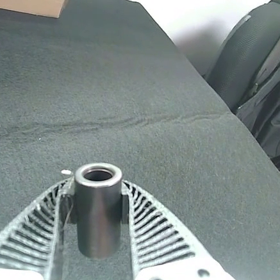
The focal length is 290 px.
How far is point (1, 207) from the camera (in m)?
0.212
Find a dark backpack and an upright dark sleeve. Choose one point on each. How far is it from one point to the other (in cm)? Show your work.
Dark backpack: at (274, 72), depth ≈ 70.9 cm
Upright dark sleeve: at (98, 213), depth ≈ 11.9 cm
Gap in the image plane ≈ 44.5 cm
Depth gap = 70.9 - 11.9 = 59.0 cm
Total distance = √(gap in the image plane² + depth gap²) = √(44.5² + 59.0²) = 73.9 cm
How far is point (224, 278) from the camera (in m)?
0.076
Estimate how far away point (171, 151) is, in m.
0.346
